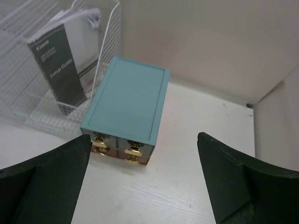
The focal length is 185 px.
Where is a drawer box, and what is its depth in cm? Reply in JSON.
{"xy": [129, 95], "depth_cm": 44.1}
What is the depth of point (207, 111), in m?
0.631
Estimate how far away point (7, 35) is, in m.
0.683
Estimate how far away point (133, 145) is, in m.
0.399
